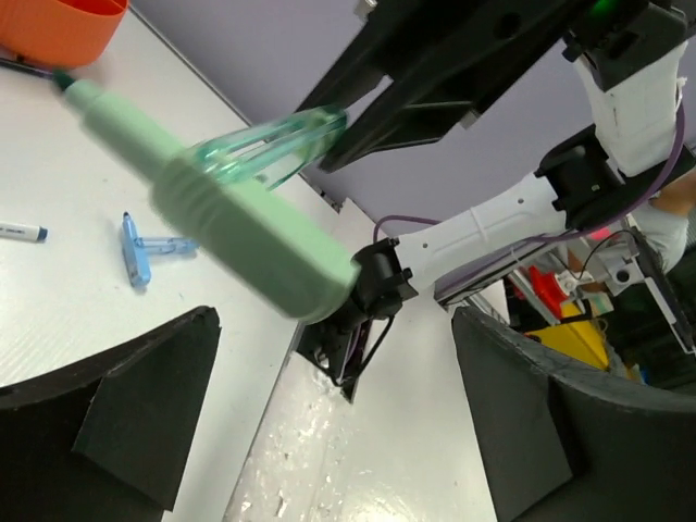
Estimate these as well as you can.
the white pen lateral displacement	left: 275 mm
range to the white pen	366 mm
